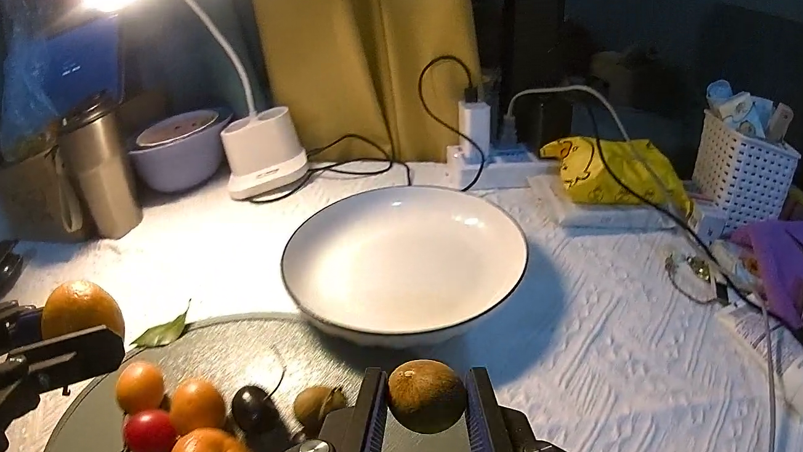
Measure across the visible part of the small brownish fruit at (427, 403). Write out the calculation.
Real size ~ 2.3 cm
Edges: (427, 359), (427, 434)
Size in pixels = 434 - 359 = 75 px
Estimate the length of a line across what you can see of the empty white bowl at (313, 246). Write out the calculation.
Real size ~ 17.2 cm
Edges: (282, 281), (529, 250)
Size in pixels = sqrt((529 - 282)**2 + (281 - 250)**2) = 249 px
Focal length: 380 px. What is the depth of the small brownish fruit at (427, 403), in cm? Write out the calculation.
Distance = focal length * real size / size in pixels = 380 * 2.3 / 75 = 11.7 cm
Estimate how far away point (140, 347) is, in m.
0.226
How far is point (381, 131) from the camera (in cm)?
44.6
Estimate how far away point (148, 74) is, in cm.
40.7
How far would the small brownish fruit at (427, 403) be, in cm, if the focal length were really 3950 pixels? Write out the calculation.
Distance = focal length * real size / size in pixels = 3950 * 2.3 / 75 = 121.1 cm
